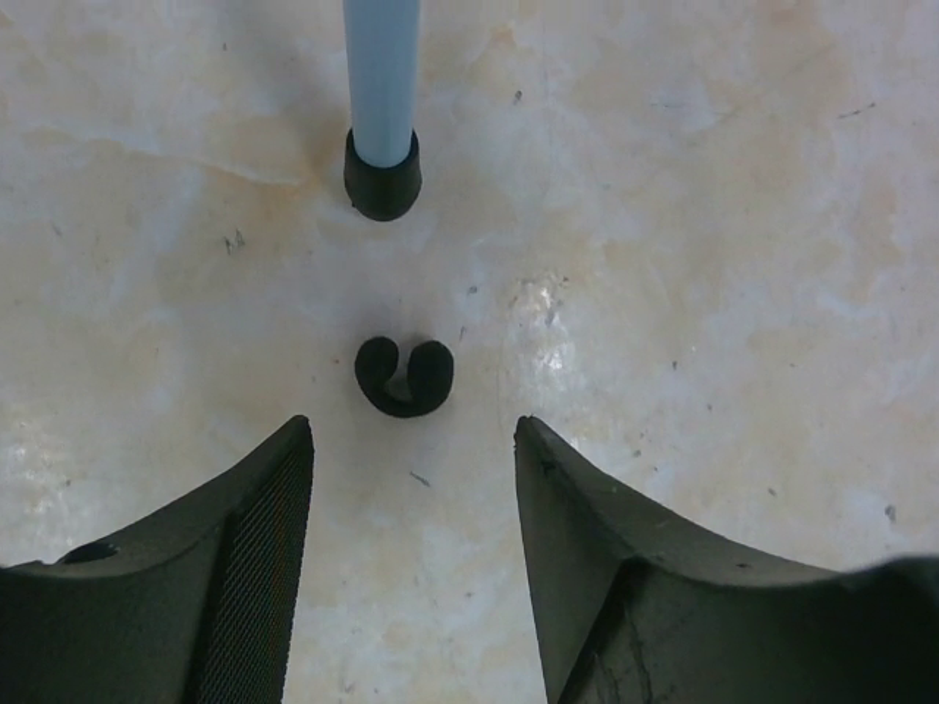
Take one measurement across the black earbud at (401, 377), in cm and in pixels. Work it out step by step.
Physical size ≈ 2.7 cm
Opposite edges: (356, 375), (452, 381)
Size in the image = √((452 − 356)² + (381 − 375)²) = 96 px
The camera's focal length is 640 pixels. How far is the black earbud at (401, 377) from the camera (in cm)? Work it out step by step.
Distance from the camera = focal length × physical size ÷ size in the image = 640 × 2.7 ÷ 96 = 18.0 cm
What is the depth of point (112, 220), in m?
0.166
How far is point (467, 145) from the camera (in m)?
0.175
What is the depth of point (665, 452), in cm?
19.4
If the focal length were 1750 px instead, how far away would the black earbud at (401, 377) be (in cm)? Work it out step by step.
Distance from the camera = focal length × physical size ÷ size in the image = 1750 × 2.7 ÷ 96 = 49.2 cm
